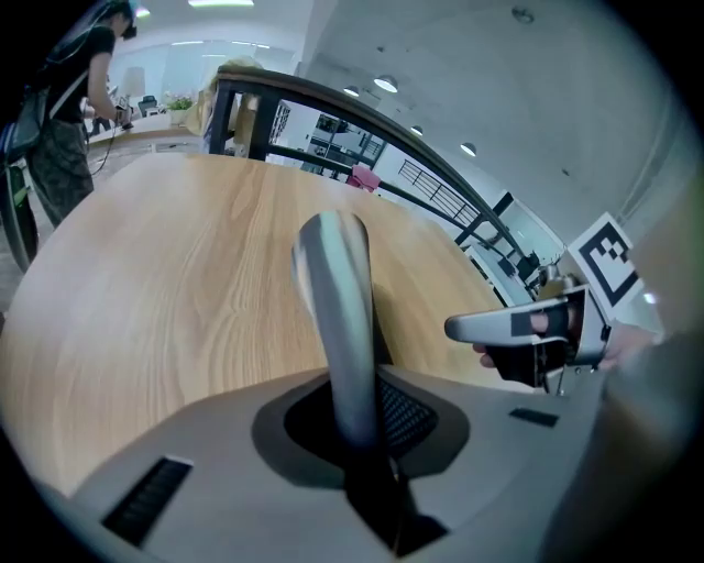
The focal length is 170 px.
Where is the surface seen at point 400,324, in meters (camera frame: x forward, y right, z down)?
(0.218, 0.066, 0.059)

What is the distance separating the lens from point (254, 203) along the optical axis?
240 millimetres

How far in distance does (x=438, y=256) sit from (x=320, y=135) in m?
6.751

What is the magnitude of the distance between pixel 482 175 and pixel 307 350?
6555 millimetres

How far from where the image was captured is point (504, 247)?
3828 mm

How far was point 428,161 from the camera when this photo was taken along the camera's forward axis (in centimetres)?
59.3

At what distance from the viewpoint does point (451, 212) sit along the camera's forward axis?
4.865 meters

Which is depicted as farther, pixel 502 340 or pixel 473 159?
pixel 473 159

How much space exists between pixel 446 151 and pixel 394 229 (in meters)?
6.685

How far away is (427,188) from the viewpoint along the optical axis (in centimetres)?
548.3

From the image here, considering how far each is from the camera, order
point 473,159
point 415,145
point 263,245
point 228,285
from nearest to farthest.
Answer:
point 228,285
point 263,245
point 415,145
point 473,159

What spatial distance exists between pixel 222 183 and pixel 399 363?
0.419 meters

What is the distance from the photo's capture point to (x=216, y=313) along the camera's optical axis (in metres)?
0.123

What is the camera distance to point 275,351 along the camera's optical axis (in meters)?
0.131

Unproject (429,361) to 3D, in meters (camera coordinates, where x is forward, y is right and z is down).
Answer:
(0.198, 0.103, 0.106)

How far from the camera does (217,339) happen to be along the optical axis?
4.40 inches

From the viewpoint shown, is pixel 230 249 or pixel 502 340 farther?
pixel 230 249
